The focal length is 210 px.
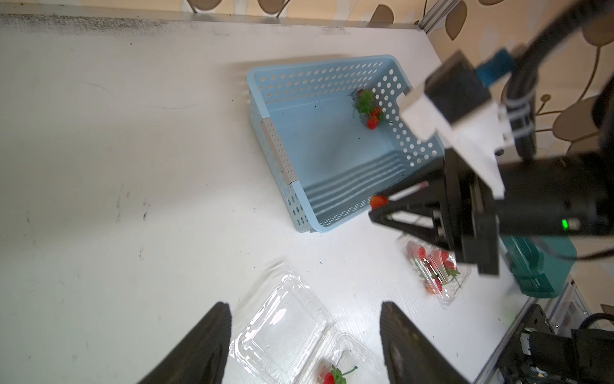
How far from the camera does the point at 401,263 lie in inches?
14.65

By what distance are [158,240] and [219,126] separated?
164mm

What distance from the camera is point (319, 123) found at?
1.277ft

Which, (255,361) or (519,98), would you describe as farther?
(255,361)

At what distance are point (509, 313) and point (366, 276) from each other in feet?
1.159

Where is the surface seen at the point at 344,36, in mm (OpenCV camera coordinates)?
(90, -333, 495)

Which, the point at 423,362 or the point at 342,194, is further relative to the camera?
the point at 342,194

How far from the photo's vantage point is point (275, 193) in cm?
32.1

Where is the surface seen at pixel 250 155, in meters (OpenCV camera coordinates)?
(-0.084, -0.050, 0.323)

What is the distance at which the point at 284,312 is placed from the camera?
0.915 feet

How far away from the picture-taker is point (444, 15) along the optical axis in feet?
2.116

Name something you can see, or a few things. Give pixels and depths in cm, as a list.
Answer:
- basket (275, 143): 25.1 cm

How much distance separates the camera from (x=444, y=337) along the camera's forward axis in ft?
1.189

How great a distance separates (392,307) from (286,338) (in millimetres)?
233

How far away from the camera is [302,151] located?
35.8 centimetres

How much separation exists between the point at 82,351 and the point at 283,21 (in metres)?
0.553

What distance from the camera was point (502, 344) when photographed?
40.7 cm

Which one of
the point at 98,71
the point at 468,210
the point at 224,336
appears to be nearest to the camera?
the point at 224,336
